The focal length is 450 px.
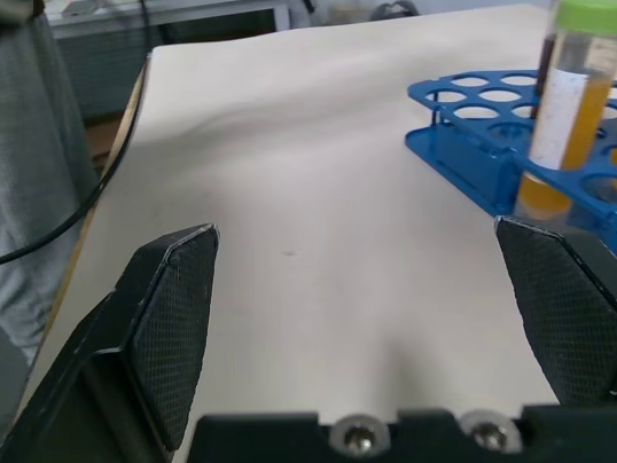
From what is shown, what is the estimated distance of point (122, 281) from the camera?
0.236ft

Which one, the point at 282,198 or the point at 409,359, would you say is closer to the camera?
the point at 409,359

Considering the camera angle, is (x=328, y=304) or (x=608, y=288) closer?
(x=608, y=288)

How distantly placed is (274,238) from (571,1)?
181 mm

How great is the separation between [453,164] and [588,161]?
0.083 metres

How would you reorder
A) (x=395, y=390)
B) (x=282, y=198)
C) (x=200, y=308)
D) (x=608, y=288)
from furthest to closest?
1. (x=282, y=198)
2. (x=395, y=390)
3. (x=200, y=308)
4. (x=608, y=288)

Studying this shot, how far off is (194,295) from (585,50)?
7.48 inches

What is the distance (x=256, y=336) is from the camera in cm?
20.5

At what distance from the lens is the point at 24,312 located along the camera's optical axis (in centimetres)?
74.4

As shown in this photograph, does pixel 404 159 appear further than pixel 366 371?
Yes

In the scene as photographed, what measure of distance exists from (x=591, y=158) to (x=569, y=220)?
0.111ft

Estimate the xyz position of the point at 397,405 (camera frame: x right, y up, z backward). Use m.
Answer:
(0.034, -0.066, -0.171)

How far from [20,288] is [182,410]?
77.3 centimetres

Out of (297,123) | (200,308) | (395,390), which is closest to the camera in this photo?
(200,308)

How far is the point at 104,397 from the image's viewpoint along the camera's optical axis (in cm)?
6.2

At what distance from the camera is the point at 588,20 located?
176 millimetres

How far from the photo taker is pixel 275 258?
0.813ft

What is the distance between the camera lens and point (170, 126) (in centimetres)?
41.5

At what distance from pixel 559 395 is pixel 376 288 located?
0.146 meters

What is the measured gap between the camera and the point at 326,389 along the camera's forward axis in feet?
0.592

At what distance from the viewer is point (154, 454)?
7.1 cm

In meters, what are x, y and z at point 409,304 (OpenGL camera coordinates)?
(0.048, -0.034, -0.211)

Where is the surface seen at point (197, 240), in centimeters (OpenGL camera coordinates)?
(-2.2, -0.2, -9.3)
